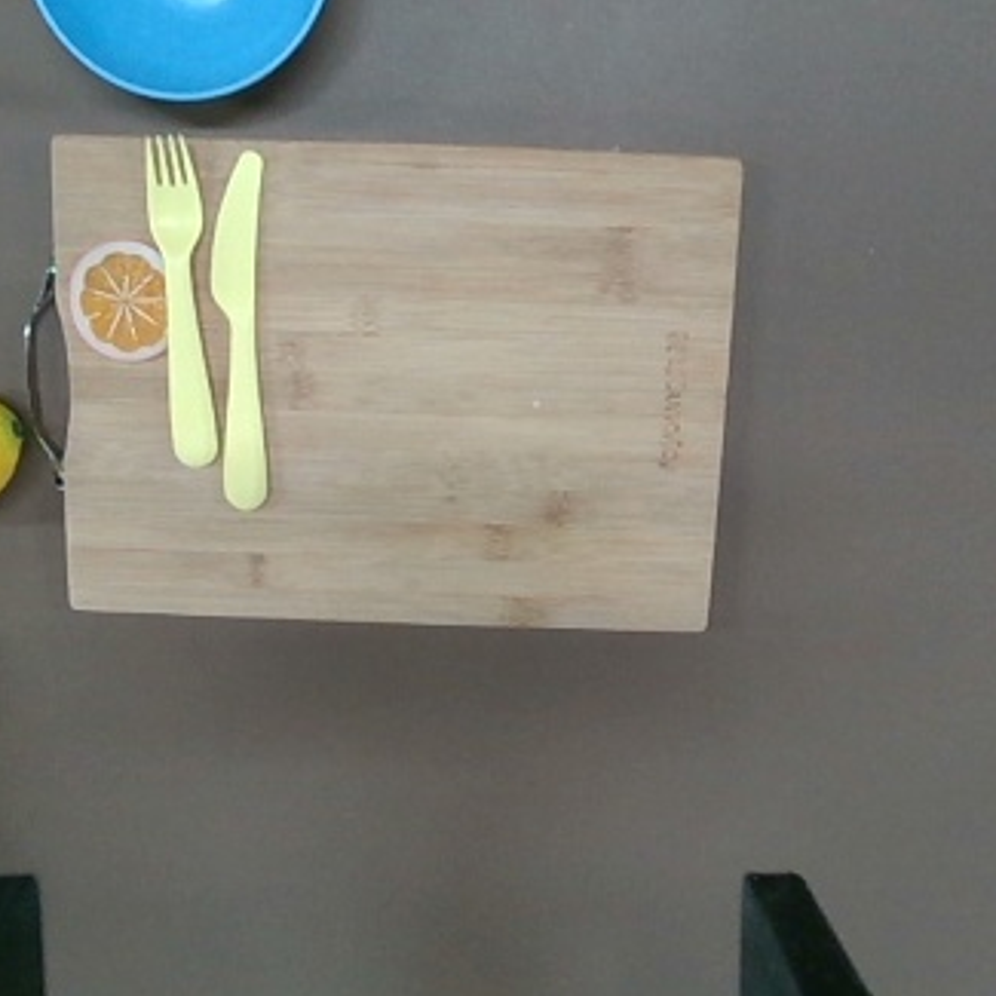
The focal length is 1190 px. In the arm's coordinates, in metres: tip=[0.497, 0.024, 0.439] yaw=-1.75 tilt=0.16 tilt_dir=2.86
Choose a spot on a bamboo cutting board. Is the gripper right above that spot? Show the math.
Bamboo cutting board: at (498, 329)
Spot straight below the gripper: (462, 364)
Error right in the picture ~ 0.018 m
Error up in the picture ~ 0.017 m
Picture right, in the arm's axes = (cos(yaw), sin(yaw)) = (cos(-1.75), sin(-1.75)) = (-0.178, -0.984)
Picture up, in the arm's axes = (-sin(yaw), cos(yaw)) = (0.984, -0.178)
Move = error right * picture right + error up * picture up = 0.018 * (-0.178, -0.984) + 0.017 * (0.984, -0.178) = (0.014, -0.021) m
Goal = tip + move = (0.497, 0.024) + (0.014, -0.021) = (0.511, 0.003) m
Distance to move = sqrt(0.014**2 + (-0.021)**2) = 0.025 m
Lined up (within 0.02 m)? 0.025 >= 0.02, so no
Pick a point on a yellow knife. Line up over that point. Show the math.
Yellow knife: at (246, 455)
Spot straight below the gripper: (462, 364)
Error right in the picture ~ -0.107 m
Error up in the picture ~ -0.043 m
Picture right, in the arm's axes = (cos(yaw), sin(yaw)) = (cos(-1.75), sin(-1.75)) = (-0.178, -0.984)
Picture up, in the arm's axes = (-sin(yaw), cos(yaw)) = (0.984, -0.178)
Move = error right * picture right + error up * picture up = -0.107 * (-0.178, -0.984) + (-0.043) * (0.984, -0.178) = (-0.023, 0.113) m
Goal = tip + move = (0.497, 0.024) + (-0.023, 0.113) = (0.474, 0.137) m
Distance to move = sqrt((-0.023)**2 + 0.113**2) = 0.115 m
Already lined up (within 0.02 m)? 0.115 >= 0.02, so no
